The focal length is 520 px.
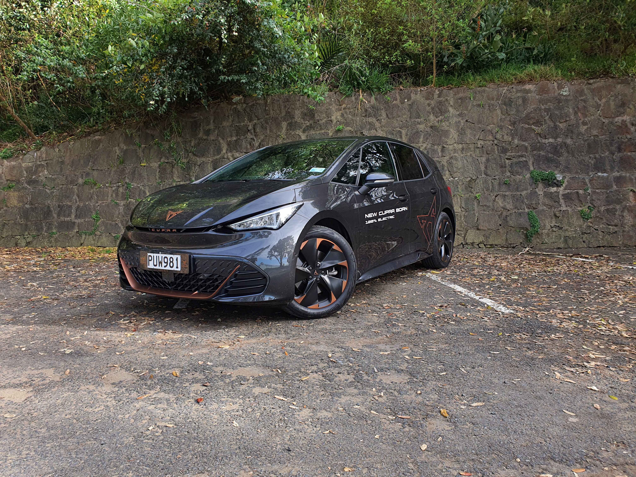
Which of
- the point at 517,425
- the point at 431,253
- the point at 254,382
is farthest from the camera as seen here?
the point at 431,253

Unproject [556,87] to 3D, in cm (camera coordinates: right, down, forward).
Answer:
(387, -245, 841)

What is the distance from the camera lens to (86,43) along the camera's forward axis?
8.15 m

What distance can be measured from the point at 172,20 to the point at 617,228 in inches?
290

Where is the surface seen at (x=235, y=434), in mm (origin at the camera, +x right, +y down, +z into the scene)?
(-395, 934, 2477)

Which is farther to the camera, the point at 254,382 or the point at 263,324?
the point at 263,324

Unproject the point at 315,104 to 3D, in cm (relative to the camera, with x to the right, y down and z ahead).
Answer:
(-4, -229, 887)

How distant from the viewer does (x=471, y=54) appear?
9.42 meters

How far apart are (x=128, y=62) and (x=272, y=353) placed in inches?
207

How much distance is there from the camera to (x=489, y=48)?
9305 millimetres

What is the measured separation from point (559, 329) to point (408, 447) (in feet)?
7.71

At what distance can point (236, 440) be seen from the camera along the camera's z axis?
7.95ft

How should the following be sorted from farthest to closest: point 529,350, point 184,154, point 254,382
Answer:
point 184,154 > point 529,350 > point 254,382

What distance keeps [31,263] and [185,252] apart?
4.82 metres

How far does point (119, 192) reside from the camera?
29.8 ft

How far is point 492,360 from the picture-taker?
3.45 metres

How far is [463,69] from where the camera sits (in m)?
9.49

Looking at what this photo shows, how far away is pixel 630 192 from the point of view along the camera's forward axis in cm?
826

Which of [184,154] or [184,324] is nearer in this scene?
[184,324]

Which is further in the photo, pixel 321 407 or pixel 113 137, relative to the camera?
pixel 113 137

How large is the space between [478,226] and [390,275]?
3.04 meters

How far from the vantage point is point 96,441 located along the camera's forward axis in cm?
239

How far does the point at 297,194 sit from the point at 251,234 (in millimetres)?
580
